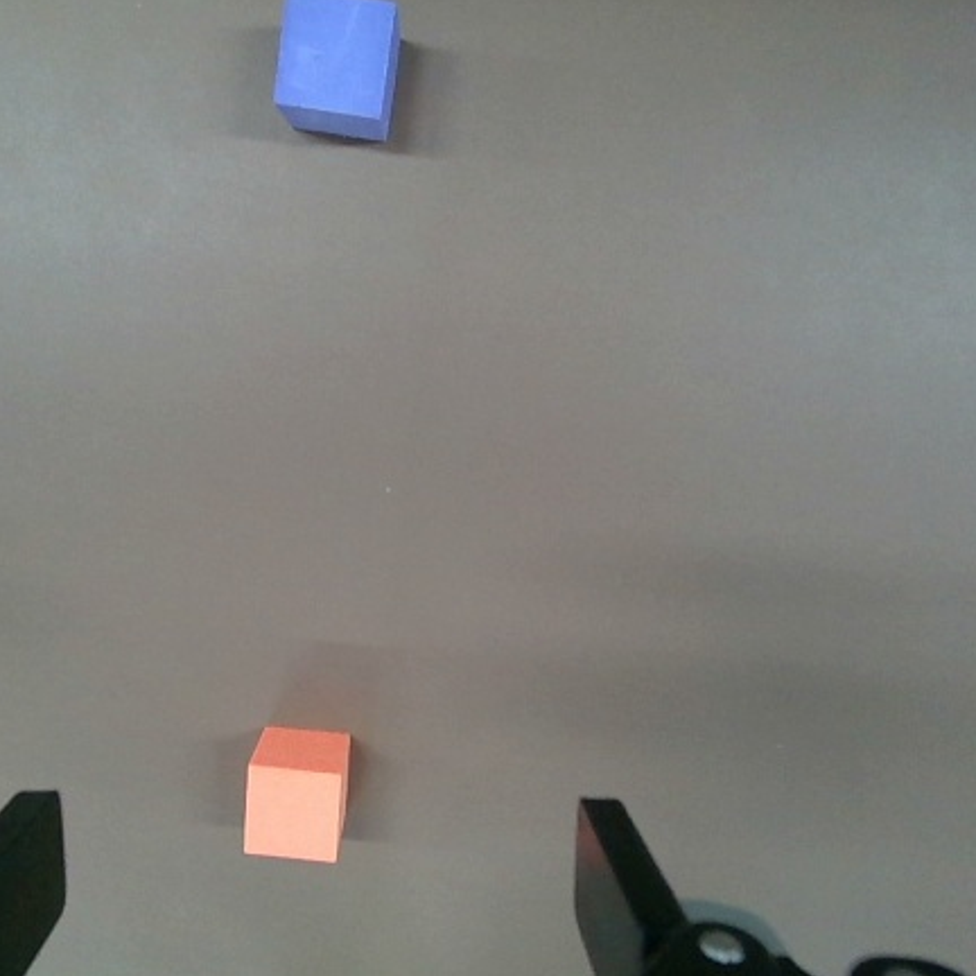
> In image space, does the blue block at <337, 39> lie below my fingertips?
No.
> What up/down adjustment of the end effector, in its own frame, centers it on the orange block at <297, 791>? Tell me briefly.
Go 0.175 m down.
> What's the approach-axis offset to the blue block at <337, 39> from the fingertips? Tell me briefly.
Something like 0.334 m.
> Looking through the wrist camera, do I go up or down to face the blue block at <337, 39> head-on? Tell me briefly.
Up, in the image.
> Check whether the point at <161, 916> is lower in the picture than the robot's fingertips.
Yes.
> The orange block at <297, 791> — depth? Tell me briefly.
That's 0.559 m.
